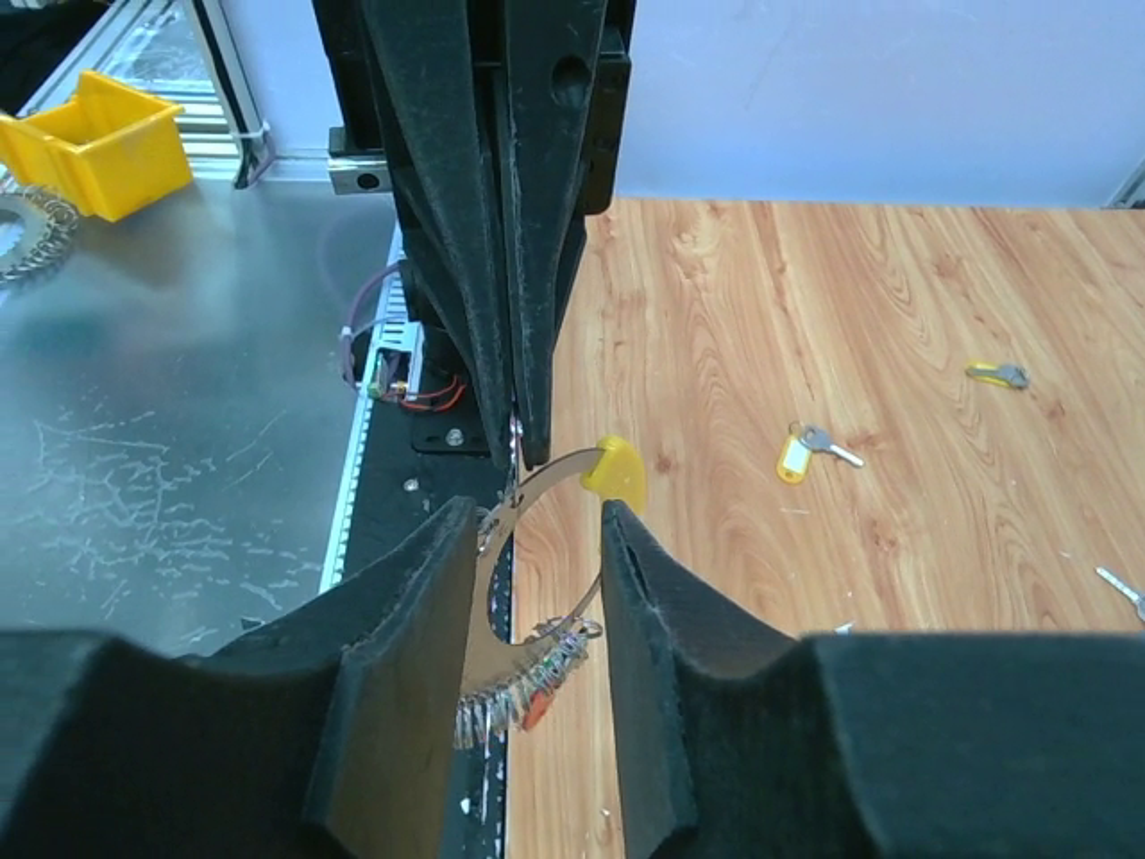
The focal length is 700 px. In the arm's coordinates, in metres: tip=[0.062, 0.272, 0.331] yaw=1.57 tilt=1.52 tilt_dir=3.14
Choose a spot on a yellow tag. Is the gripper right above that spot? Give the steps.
Yellow tag: pixel (793, 464)
Going straight down, the gripper lands at: (521, 794)
Gap right in the picture ≈ 0.206 m
Gap up in the picture ≈ 0.236 m
Picture right, in the arm's axes = (cos(yaw), sin(yaw)) = (cos(1.57), sin(1.57)) = (0.001, 1.000)
Picture up, in the arm's axes = (-sin(yaw), cos(yaw)) = (-1.000, 0.001)
Move = gap right × picture right + gap up × picture up = 0.206 × (0.001, 1.000) + 0.236 × (-1.000, 0.001) = (-0.236, 0.206) m
New position = tip + move = (0.062, 0.272) + (-0.236, 0.206) = (-0.174, 0.478) m
Length of the move = √((-0.236)² + 0.206²) = 0.313 m
Lined up (within 0.02 m)? 0.313 ≥ 0.02, so no
